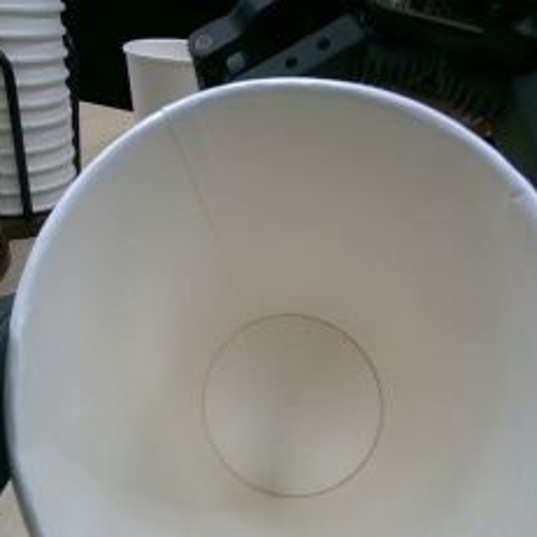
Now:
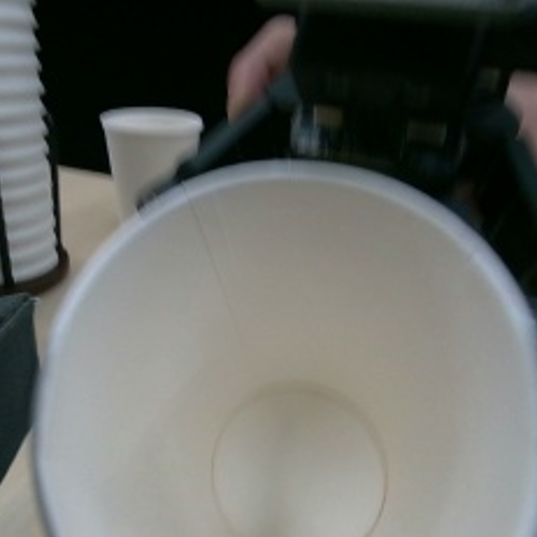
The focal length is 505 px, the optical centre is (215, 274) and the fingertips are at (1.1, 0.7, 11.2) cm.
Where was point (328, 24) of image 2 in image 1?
out of view
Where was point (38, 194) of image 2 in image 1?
[58, 123]
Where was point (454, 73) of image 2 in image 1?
out of view
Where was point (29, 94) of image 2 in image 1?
[48, 12]
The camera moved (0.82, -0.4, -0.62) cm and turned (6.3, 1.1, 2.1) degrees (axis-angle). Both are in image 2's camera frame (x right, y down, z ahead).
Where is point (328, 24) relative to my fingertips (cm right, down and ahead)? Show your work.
In image 1: out of view, so can't triangulate
Depth by eye ≈ 12.1 cm
Right of the camera = (x - centre x) * depth / focal length = (328 - 215) * 12.1 / 505 = 2.7 cm
Down from the camera = (y - centre y) * depth / focal length = (24 - 274) * 12.1 / 505 = -6.0 cm
Offset = (right, down, depth) - fingertips = (2.7, -6.0, 12.1) - (1.1, 0.7, 11.2) = (1.6, -6.7, 0.9) cm
Between the fingers? no
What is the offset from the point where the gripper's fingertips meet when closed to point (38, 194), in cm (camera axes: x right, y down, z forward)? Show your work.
In image 1: (58, 123)
Lens distortion: small
Corrected for the turn = (58, 123) rotated by (-6.3, -1.1, -2.1) degrees = (47, 187)
Disparity in x = 47 - 38 = 9 px, too small to triangulate
Depth by eye ≈ 33.1 cm
Right of the camera = (x - centre x) * depth / focal length = (38 - 215) * 33.1 / 505 = -11.6 cm
Down from the camera = (y - centre y) * depth / focal length = (194 - 274) * 33.1 / 505 = -5.2 cm
Offset = (right, down, depth) - fingertips = (-11.6, -5.2, 33.1) - (1.1, 0.7, 11.2) = (-12.7, -5.9, 21.9) cm
Between the fingers? no
